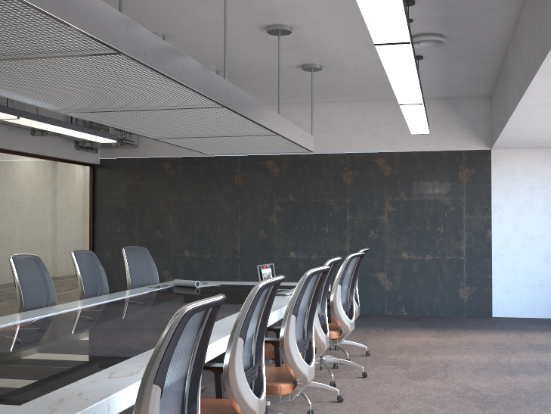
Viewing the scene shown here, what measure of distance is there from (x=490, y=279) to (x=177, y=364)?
326 inches

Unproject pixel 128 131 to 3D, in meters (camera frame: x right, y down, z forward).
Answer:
(-1.38, -0.71, 6.42)

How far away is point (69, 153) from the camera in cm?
1077

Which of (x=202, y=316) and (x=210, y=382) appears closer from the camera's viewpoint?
(x=202, y=316)

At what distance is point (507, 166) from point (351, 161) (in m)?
2.38

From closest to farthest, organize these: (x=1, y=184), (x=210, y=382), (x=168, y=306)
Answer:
(x=168, y=306) < (x=210, y=382) < (x=1, y=184)

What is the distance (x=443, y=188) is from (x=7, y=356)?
7.83m

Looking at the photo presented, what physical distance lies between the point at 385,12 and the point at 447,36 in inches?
154

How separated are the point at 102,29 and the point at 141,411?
6.03ft

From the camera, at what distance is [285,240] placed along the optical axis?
35.5 feet

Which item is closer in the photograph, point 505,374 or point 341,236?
point 505,374

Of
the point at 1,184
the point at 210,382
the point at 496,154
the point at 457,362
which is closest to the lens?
the point at 210,382

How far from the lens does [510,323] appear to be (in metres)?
9.31

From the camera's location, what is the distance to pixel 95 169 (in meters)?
11.7

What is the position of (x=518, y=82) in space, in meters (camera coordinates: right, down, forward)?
(2.26, -1.16, 6.12)

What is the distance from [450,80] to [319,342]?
515cm

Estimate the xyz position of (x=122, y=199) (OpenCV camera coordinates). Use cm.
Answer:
(-259, -13, 1156)

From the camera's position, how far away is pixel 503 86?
25.8 feet

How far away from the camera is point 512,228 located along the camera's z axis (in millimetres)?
9939

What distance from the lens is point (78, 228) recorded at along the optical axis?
36.9ft

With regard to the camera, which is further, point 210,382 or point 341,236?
point 341,236

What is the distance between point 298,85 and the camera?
936cm

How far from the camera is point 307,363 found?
4198 millimetres
